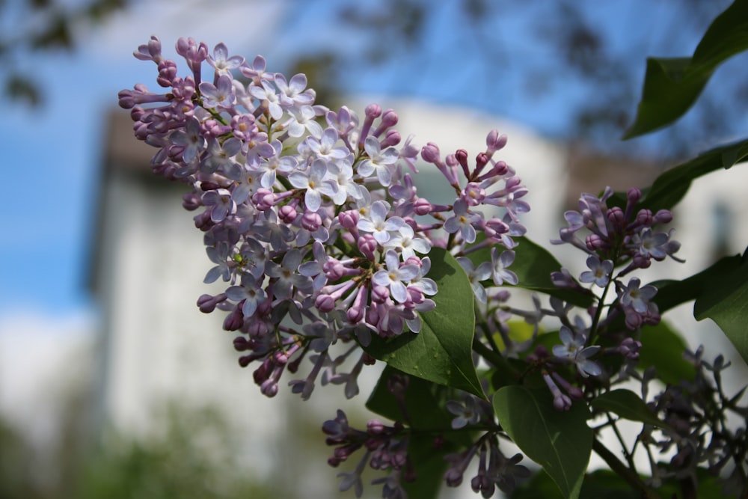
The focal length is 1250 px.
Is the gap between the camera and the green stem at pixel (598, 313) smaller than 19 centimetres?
No.
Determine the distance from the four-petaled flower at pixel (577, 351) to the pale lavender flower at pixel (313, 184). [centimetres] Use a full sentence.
Taking depth into account, the four-petaled flower at pixel (577, 351) and the pale lavender flower at pixel (313, 184) are 10 centimetres apart.
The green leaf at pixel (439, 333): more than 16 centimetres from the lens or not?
Yes.
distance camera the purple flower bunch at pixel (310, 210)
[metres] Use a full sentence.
From the viewpoint of this photo, the purple flower bunch at pixel (310, 210) is 0.38 metres away.
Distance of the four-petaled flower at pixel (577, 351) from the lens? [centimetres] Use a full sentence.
The distance from the camera to the four-petaled flower at pixel (577, 351) is 40 centimetres.
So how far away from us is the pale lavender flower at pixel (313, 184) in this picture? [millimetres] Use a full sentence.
The camera sees the pale lavender flower at pixel (313, 184) at a depth of 388 millimetres.
